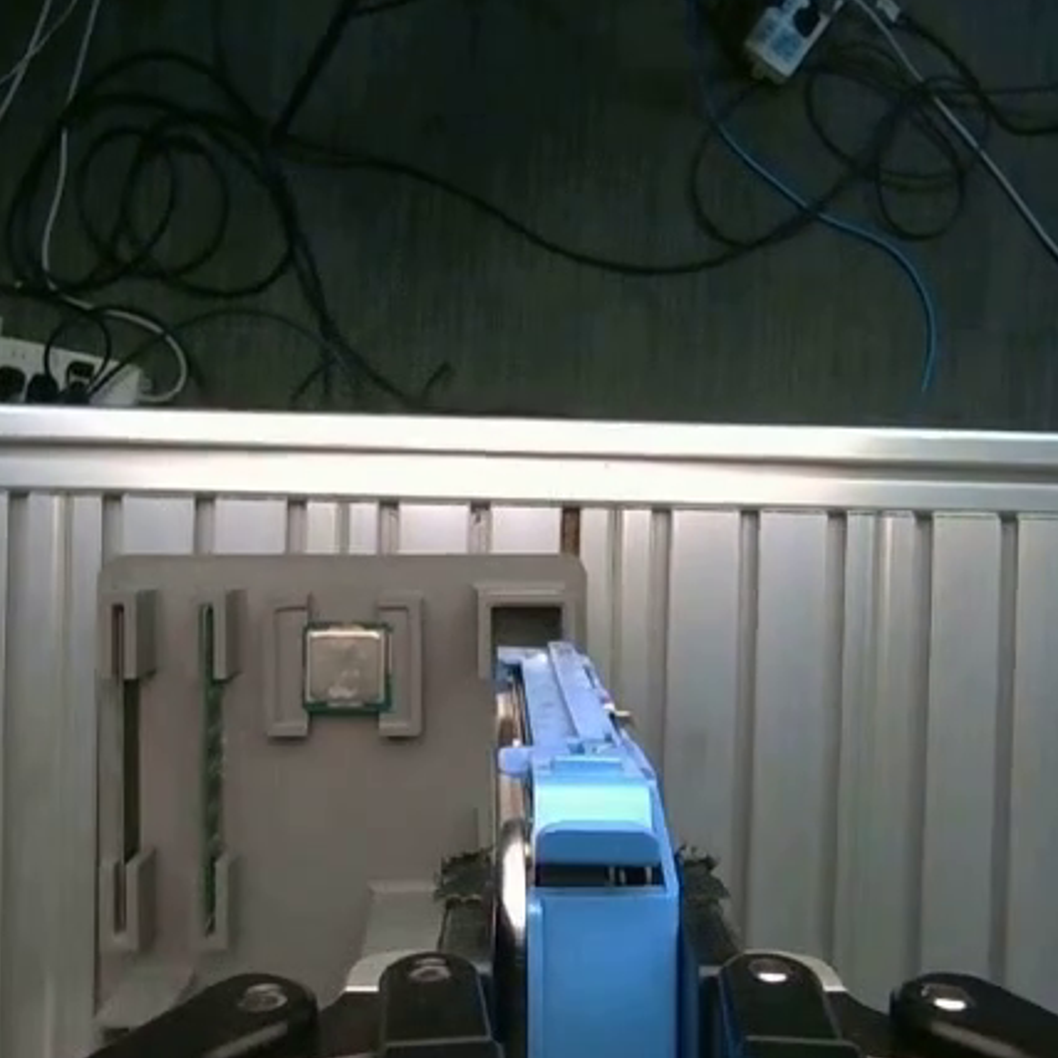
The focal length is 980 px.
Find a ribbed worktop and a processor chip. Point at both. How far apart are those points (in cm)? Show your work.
Ribbed worktop: at (974, 734), depth ≈ 44.0 cm
Processor chip: at (348, 667), depth ≈ 40.6 cm
Gap across the image ≈ 27.8 cm
Depth gap = 44.0 - 40.6 = 3.4 cm
Total distance = sqrt(gap across the image^2 + depth gap^2) = sqrt(27.8^2 + 3.4^2) = 28.0 cm
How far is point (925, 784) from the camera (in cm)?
43.9
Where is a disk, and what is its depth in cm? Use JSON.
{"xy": [514, 890], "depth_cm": 13.6}
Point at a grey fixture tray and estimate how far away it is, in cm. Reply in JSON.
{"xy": [253, 908], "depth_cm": 41.8}
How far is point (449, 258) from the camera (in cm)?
125.1
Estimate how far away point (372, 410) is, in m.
1.247
